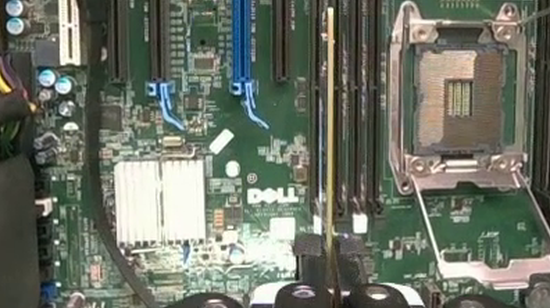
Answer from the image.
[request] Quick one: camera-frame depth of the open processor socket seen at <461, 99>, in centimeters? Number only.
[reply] 29.3
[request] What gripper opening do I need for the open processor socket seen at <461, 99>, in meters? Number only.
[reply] 0.077
